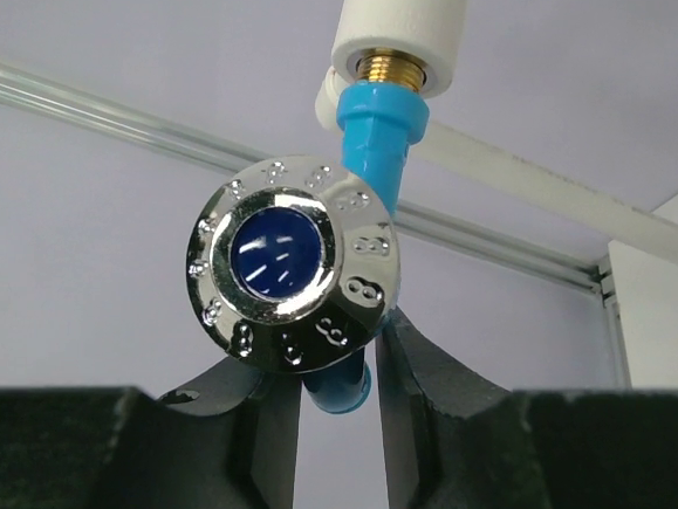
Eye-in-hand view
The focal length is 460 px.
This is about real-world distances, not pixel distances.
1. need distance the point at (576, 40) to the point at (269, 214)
Roughly 15.6 in.
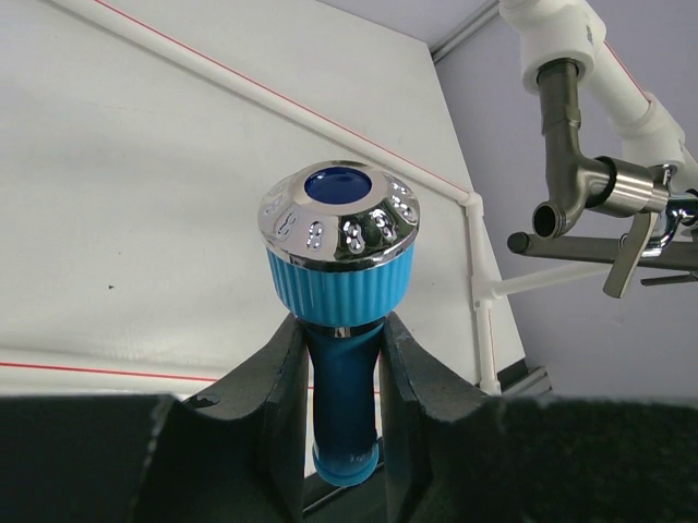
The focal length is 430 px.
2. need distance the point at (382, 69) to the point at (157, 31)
Roughly 16.5 in.
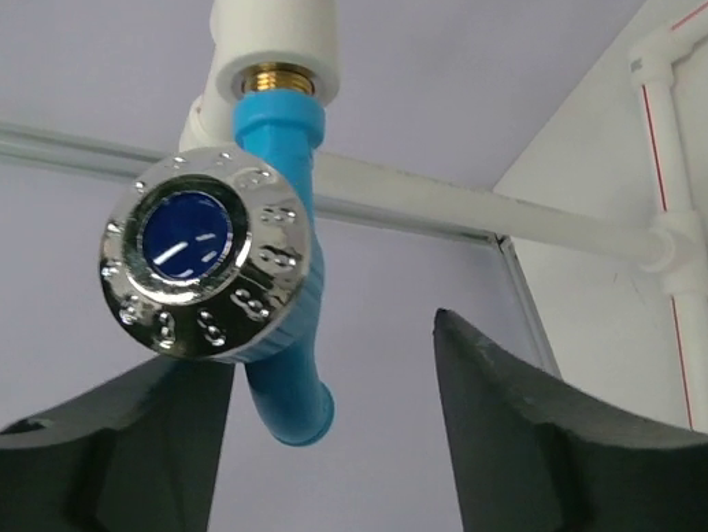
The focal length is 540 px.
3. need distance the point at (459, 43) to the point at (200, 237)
Roughly 19.3 in.
